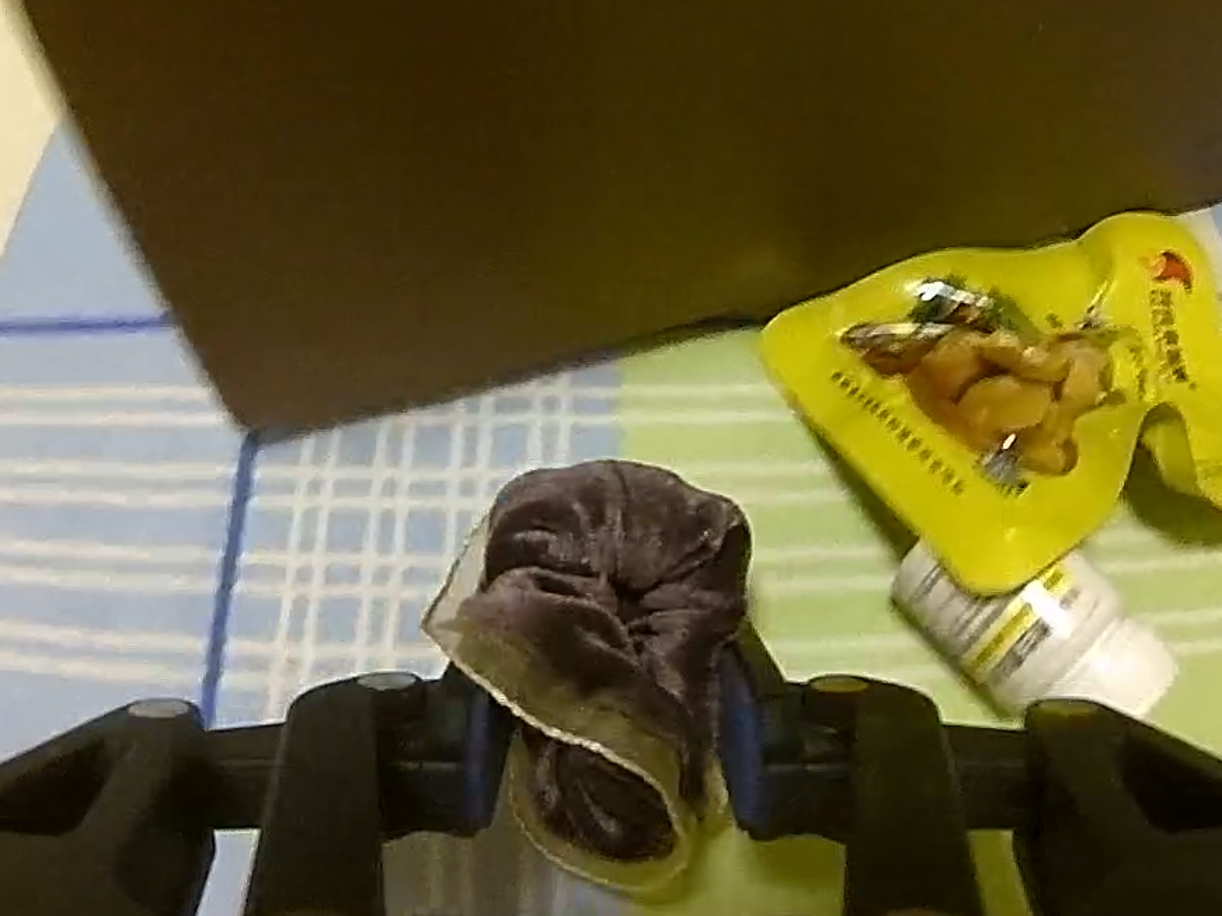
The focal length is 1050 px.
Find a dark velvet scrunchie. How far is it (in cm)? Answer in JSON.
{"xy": [608, 616], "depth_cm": 12.6}
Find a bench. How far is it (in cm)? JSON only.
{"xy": [80, 505], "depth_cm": 18.5}
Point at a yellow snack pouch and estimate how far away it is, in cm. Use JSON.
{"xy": [1037, 392], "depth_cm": 17.1}
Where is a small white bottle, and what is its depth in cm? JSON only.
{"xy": [1041, 650], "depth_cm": 14.8}
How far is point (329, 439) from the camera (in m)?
0.194
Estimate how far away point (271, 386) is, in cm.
17.9
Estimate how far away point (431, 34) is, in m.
0.126
